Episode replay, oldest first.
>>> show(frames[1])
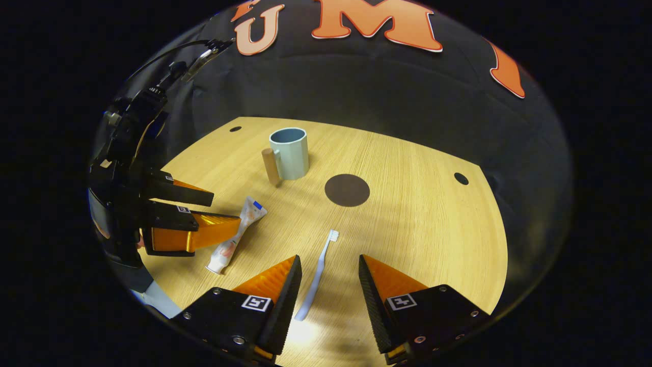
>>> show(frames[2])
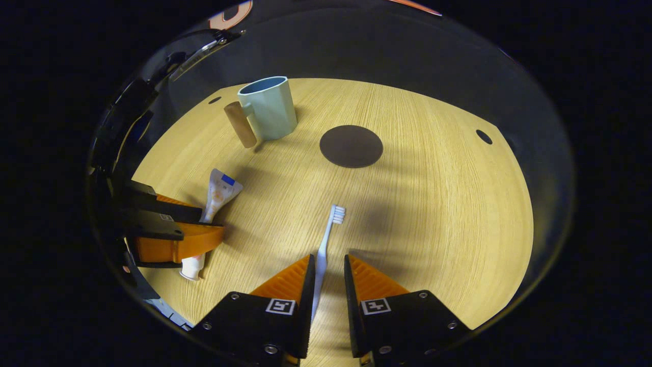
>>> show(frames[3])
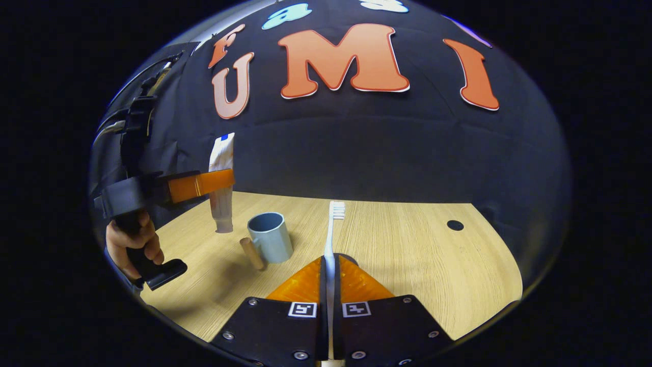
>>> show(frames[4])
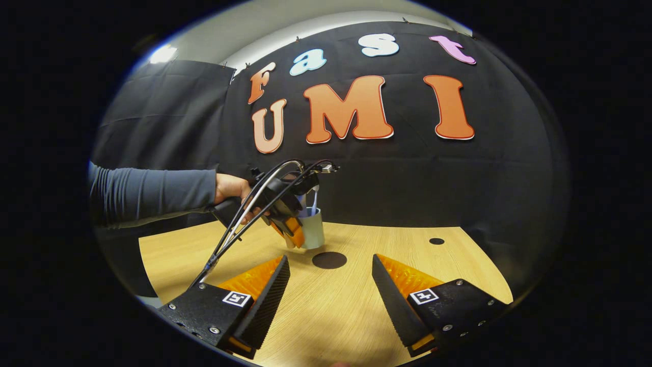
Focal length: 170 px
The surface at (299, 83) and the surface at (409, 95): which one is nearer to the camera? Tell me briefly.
I'd say the surface at (409, 95).
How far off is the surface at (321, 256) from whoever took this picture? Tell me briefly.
Depth: 0.413 m.
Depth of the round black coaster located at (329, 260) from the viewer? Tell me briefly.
The camera is 0.393 m from the round black coaster located at (329, 260).
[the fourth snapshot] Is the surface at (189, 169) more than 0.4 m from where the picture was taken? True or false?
True
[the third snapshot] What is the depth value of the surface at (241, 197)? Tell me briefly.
Somewhere near 0.660 m.
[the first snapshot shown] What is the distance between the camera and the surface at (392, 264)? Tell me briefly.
Maybe 0.214 m.
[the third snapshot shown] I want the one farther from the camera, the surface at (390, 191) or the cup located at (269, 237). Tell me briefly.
That would be the surface at (390, 191).
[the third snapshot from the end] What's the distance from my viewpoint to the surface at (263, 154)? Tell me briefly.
It's about 0.231 m away.
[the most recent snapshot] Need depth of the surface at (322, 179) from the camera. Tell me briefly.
That's 0.686 m.
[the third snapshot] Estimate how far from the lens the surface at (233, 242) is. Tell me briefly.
Depth: 0.360 m.
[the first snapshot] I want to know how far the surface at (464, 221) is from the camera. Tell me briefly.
Close to 0.262 m.
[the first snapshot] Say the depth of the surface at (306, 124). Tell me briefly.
0.581 m, roughly.
